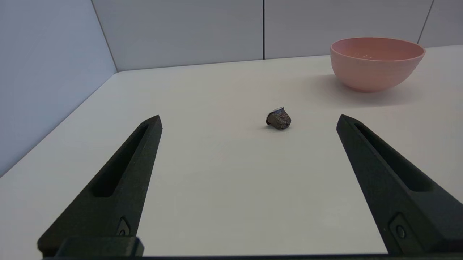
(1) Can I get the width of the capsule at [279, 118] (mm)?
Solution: 30 mm
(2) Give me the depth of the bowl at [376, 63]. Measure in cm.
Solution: 36.0 cm
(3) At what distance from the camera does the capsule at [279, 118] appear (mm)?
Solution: 345 mm
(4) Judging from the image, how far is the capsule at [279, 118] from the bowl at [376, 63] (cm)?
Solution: 17.9 cm
